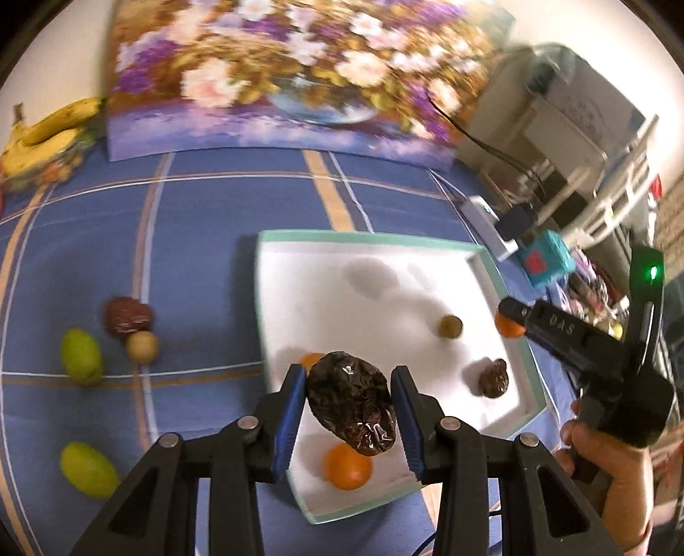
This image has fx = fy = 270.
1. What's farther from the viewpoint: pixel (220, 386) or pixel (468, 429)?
Pixel (220, 386).
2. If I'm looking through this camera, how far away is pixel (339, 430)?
4.2 inches.
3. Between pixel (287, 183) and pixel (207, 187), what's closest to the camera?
Pixel (207, 187).
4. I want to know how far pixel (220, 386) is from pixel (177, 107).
13.2 inches.
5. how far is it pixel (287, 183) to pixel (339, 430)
11.2 inches.
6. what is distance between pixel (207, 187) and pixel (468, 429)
12.5 inches.
